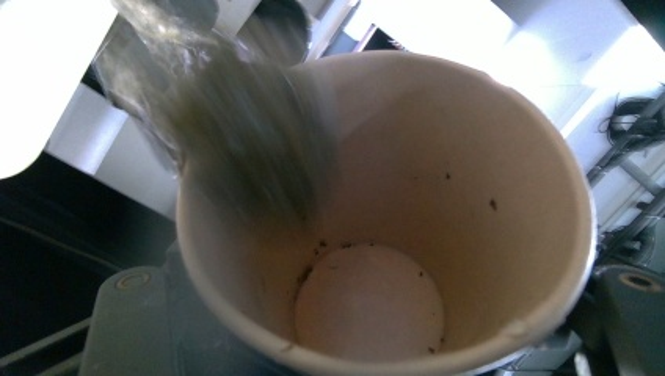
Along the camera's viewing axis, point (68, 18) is 26.1 cm out.
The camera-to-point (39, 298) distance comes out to 89.7 cm.
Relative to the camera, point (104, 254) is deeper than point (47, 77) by 72.3 cm.
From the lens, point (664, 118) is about 141.5 cm away.
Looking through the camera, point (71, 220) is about 101.0 cm away.
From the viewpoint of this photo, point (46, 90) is 28.8 cm away.
